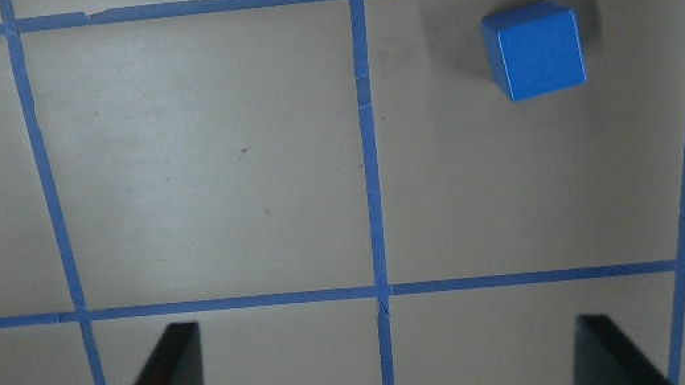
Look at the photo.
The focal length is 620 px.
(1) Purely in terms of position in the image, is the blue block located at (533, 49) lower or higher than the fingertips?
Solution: In the image, the blue block located at (533, 49) appears higher than the fingertips.
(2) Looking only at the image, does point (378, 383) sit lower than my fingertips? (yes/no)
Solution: Yes.
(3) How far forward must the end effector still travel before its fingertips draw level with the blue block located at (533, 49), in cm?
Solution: About 23 centimetres along the axis.
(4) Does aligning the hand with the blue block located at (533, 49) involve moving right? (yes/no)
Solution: Yes
